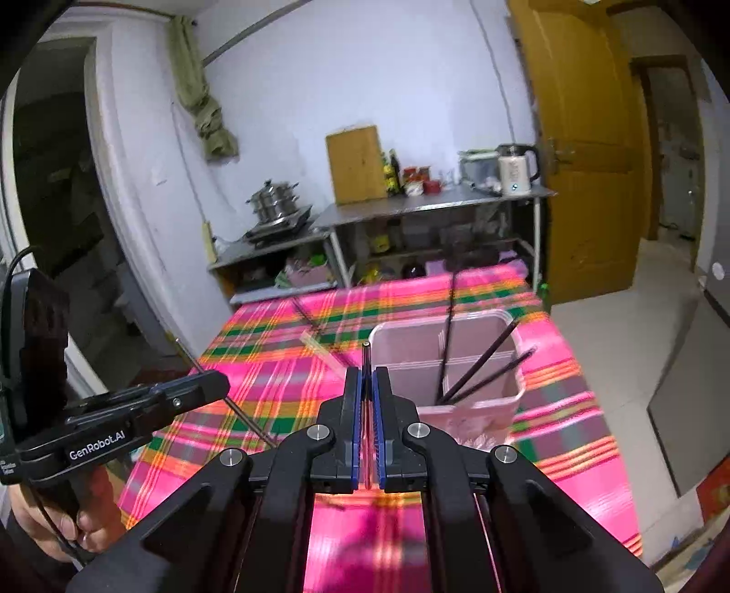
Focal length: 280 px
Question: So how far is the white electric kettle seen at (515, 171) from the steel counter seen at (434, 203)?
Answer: Approx. 424mm

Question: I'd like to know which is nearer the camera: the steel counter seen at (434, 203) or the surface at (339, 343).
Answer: The surface at (339, 343)

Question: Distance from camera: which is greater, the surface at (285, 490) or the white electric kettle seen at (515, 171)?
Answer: The white electric kettle seen at (515, 171)

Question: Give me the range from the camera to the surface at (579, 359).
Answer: Approx. 1087mm

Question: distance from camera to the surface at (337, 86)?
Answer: Approx. 1263mm

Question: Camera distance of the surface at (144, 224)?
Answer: Approx. 993mm

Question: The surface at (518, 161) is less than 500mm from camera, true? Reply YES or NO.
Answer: NO

